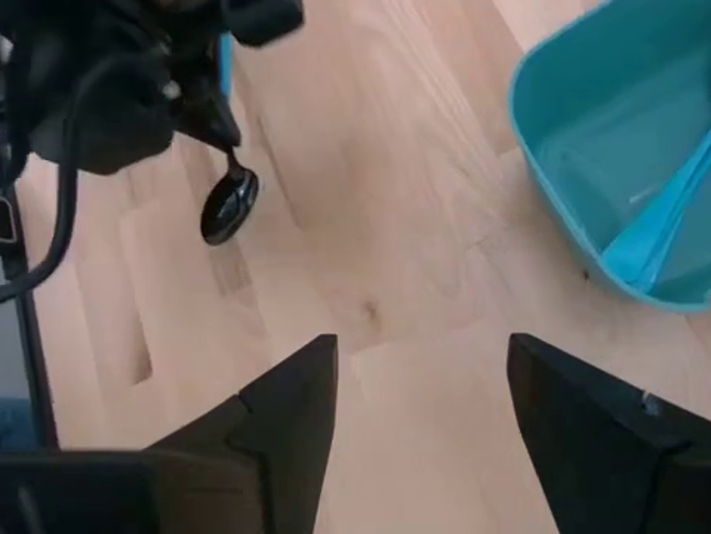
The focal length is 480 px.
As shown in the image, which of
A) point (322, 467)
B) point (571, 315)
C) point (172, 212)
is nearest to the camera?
point (322, 467)

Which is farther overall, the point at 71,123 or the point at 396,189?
the point at 396,189

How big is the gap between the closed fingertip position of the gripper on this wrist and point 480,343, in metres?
0.190

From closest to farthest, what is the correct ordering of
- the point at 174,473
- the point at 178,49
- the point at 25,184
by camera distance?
the point at 174,473, the point at 178,49, the point at 25,184

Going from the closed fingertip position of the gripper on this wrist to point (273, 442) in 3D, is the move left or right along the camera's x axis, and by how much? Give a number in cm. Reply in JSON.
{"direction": "left", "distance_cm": 2.6}

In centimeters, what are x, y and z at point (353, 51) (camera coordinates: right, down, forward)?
(-0.1, -16.0, 35.7)

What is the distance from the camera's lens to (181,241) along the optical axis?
0.367 m

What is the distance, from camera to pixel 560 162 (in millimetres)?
291

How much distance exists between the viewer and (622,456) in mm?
64

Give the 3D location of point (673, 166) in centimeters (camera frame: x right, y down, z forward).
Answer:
(18.5, -5.8, 27.1)

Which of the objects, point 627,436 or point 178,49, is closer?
point 627,436

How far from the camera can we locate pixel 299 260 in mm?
334

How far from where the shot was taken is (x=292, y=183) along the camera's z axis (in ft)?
1.144

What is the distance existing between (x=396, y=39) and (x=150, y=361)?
11.55 inches

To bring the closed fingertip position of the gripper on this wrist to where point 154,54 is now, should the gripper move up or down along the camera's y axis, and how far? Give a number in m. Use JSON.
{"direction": "up", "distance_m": 0.114}

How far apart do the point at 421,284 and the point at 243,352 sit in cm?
13.0

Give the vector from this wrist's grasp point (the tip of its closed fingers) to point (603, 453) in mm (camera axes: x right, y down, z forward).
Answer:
(21, 8, -40)

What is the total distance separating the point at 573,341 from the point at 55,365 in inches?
14.74

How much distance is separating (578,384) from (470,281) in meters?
0.223

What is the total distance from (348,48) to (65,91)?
0.696 ft

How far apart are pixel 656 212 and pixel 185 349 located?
0.306 m

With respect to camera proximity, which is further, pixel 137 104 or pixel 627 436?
pixel 137 104

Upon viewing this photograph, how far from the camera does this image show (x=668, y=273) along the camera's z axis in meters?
0.259

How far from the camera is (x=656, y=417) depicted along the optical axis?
0.065 meters

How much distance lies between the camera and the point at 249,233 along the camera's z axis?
0.350 meters

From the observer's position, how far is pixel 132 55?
205 millimetres

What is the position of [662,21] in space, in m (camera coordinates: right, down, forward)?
(0.161, -0.128, 0.243)
